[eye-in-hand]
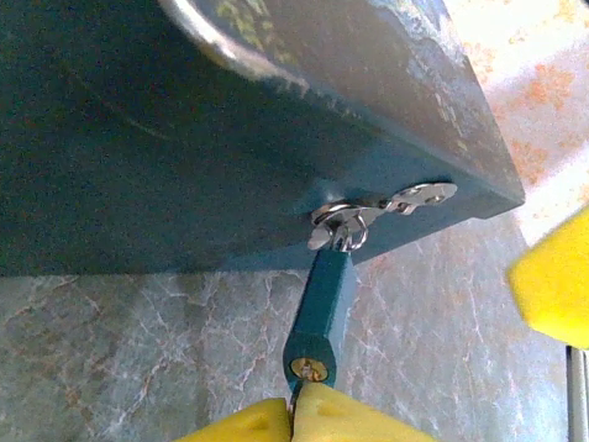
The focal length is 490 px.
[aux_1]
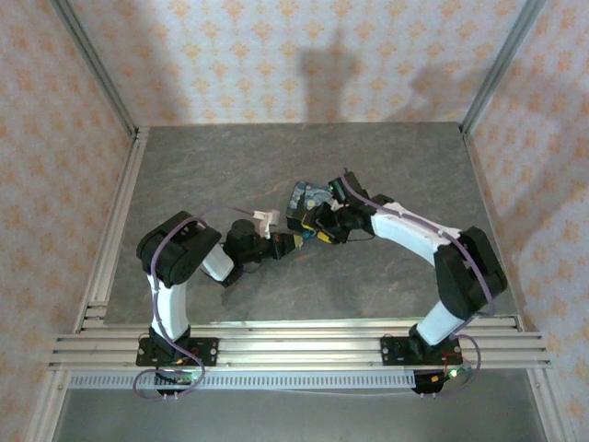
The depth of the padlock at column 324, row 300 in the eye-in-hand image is 10.0 cm.
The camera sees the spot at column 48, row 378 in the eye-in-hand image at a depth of 9.3 cm.
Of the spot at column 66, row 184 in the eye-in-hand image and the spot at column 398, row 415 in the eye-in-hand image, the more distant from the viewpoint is the spot at column 398, row 415 in the eye-in-hand image.
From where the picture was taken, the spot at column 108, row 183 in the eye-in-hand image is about 7.2 cm away.
